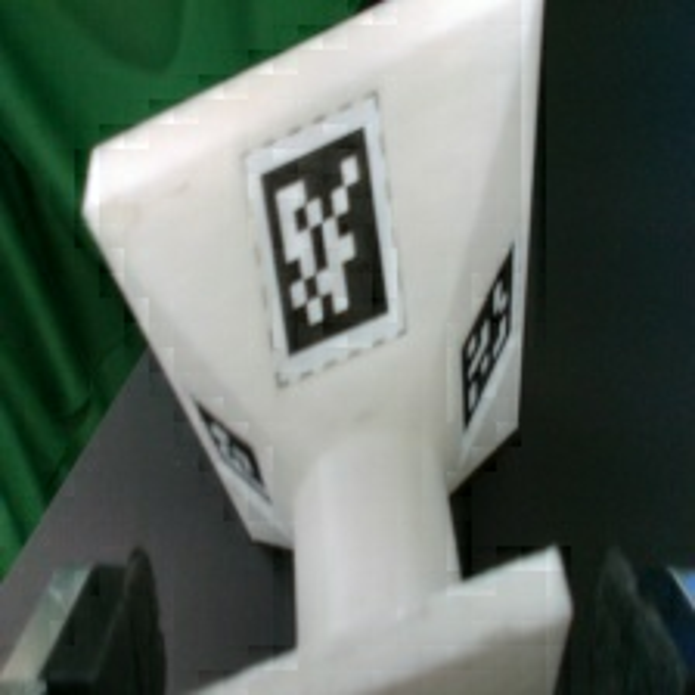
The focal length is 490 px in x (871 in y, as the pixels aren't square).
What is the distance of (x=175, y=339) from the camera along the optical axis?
3.97 inches

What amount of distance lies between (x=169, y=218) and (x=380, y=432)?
4.7 centimetres

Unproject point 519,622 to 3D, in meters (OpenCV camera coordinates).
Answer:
(0.022, 0.021, 0.066)

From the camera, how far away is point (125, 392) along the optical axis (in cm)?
21.8

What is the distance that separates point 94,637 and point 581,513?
11.6cm

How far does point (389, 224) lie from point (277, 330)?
2.5cm

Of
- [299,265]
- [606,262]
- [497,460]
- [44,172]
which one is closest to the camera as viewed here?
[299,265]

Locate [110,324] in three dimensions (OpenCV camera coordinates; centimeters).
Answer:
(-51.3, -2.1, 104.1)

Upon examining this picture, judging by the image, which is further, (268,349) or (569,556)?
(569,556)

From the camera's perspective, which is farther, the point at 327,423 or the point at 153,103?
the point at 153,103

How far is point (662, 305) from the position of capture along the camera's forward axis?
157 millimetres

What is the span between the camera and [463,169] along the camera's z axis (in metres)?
0.09

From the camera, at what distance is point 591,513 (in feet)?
0.43

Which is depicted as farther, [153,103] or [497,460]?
[153,103]

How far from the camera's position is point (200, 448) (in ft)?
0.61

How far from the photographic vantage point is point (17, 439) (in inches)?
27.85

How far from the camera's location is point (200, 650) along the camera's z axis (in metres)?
0.14

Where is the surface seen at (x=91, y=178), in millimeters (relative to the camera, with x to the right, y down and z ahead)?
(-51, -18, 97)

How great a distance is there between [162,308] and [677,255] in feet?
0.53

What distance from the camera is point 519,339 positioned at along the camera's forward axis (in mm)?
116

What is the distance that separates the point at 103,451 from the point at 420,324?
0.16 metres

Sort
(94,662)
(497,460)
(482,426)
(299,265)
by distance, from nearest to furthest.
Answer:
(94,662) < (299,265) < (482,426) < (497,460)

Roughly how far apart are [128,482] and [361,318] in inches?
5.28
